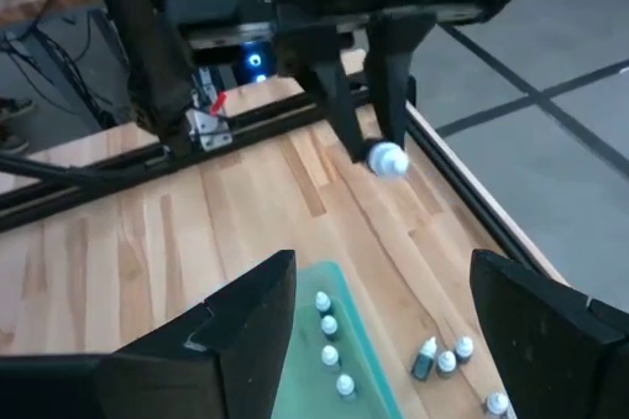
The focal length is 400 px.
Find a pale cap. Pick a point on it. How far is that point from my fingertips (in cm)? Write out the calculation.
Where the fingertips would meet: pixel (392, 270), depth ≈ 10.9 cm
Pale cap: pixel (388, 160), depth ≈ 19.5 cm
Ahead = object depth − fingertip depth = 19.5 − 10.9 = 8.6 cm
Right of the fingertips ≈ 0.7 cm
Down from the fingertips ≈ -3.9 cm
Total distance = √(ahead² + right² + down²) = √(8.6² + 0.7² + (-3.9)²) = 9.5 cm
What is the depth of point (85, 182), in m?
0.636
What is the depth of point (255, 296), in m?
0.076
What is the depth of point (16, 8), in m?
1.263
